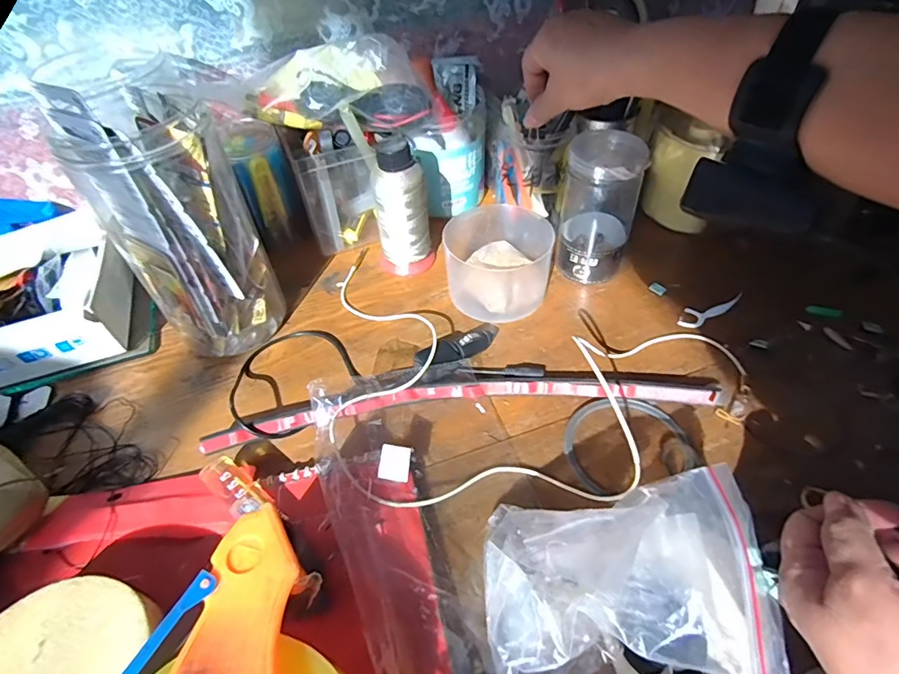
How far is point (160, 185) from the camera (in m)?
0.34
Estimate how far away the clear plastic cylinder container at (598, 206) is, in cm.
44.5
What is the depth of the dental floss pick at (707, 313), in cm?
43.7
